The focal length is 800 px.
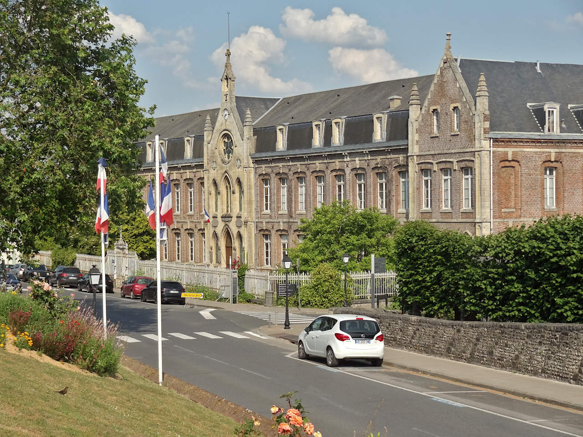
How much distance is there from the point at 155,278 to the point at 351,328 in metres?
33.0

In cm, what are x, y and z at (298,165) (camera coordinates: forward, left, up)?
(5628, -50, 374)

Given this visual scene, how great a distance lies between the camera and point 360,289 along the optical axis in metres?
42.8

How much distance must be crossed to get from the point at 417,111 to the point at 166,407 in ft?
118

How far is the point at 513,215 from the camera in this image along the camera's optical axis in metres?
43.7

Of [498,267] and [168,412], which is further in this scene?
[498,267]

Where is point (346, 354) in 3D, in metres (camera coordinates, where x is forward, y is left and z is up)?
(22.98, -1.58, -3.91)

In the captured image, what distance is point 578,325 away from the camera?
18484 mm

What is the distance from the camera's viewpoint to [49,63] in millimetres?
29203

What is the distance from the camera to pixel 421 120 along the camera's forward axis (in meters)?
46.8

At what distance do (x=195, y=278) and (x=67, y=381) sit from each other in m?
39.4

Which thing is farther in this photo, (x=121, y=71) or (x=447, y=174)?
(x=447, y=174)

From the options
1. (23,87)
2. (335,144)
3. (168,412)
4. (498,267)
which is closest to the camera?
(168,412)

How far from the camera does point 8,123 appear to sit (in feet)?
89.5

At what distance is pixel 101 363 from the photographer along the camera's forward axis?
645 inches

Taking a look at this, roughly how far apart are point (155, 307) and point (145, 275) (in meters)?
17.6

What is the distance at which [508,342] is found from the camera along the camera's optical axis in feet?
69.1

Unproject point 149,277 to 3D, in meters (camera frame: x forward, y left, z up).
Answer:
(52.84, 9.41, -3.90)

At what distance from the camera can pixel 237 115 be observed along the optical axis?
62.2 meters

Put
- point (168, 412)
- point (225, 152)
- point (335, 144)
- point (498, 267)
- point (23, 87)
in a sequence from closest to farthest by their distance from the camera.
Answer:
point (168, 412) → point (498, 267) → point (23, 87) → point (335, 144) → point (225, 152)

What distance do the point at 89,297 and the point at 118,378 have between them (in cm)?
3373

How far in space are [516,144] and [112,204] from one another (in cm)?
2362

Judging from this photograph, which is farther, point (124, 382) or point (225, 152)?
point (225, 152)
